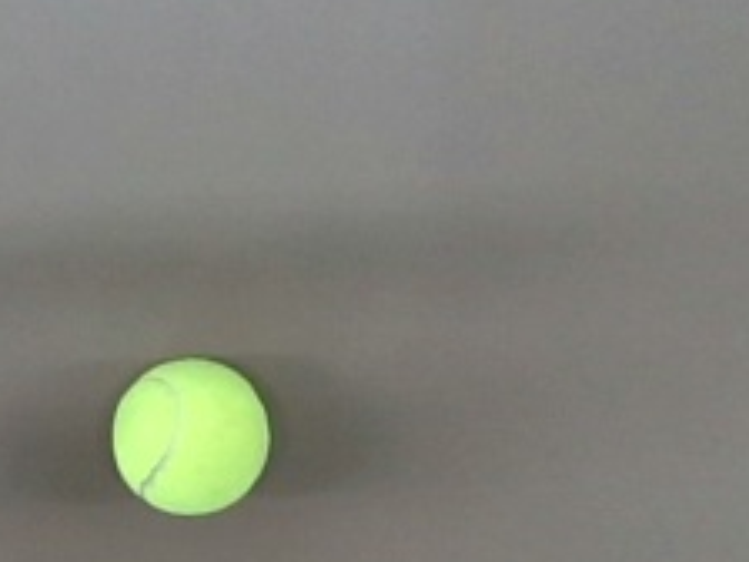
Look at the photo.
The ball at (188,429) has a width of 64 mm.
